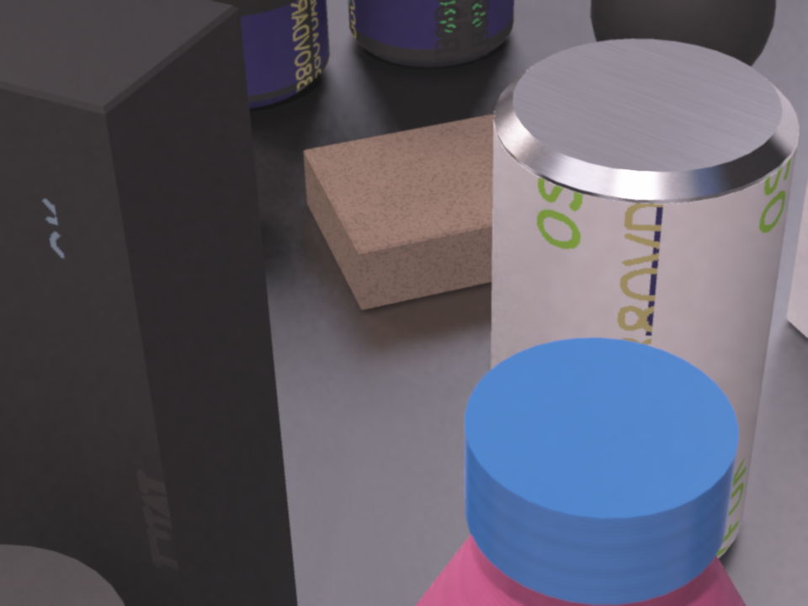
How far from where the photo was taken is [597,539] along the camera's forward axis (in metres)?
0.162

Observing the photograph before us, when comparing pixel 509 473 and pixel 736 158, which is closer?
pixel 509 473

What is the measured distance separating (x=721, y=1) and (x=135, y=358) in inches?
13.17

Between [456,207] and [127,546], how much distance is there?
21.6 cm

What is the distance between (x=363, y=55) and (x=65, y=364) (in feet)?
1.187

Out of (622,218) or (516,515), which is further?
(622,218)

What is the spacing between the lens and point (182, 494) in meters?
0.287

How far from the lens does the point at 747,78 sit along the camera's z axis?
34.6cm

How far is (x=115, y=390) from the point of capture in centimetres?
27.1

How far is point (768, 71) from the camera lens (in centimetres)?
59.8

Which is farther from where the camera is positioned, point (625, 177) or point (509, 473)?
point (625, 177)

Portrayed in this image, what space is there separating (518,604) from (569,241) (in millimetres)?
160

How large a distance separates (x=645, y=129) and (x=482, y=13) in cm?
27.8

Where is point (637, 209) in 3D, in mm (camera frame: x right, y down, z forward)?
(47, -19, 317)

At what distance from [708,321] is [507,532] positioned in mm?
179

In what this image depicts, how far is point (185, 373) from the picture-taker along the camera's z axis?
0.277 metres

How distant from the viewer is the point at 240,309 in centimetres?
28.9

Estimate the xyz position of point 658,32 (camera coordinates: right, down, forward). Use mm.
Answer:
(89, -94, 543)

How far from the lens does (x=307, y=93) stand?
0.593 metres

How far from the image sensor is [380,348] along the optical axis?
468 mm

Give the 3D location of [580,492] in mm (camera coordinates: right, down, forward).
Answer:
(18, 20, 163)
